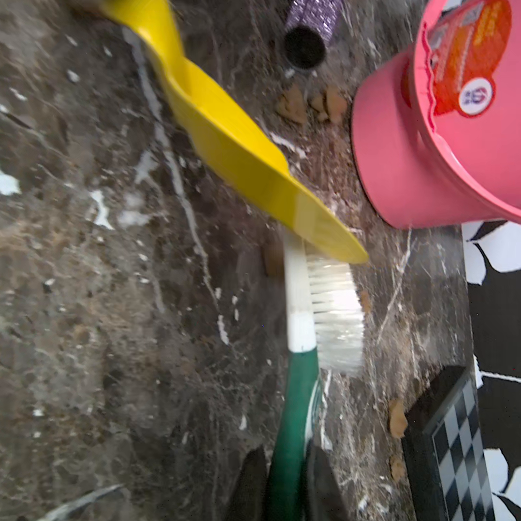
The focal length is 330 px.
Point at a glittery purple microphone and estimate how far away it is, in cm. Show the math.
Pixel: (314, 6)
Opposite edges: (288, 14), (334, 26)
Size in pixels = √((334 - 288)² + (26 - 14)²) = 48 px
Actual size ≈ 3.6 cm
Depth = focal length · actual size / size in pixels = 330 · 3.6 / 48 = 24.8 cm
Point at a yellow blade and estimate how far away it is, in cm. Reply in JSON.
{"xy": [234, 147], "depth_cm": 7.2}
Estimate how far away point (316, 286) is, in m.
0.124
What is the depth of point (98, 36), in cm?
16.7
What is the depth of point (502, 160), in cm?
23.3
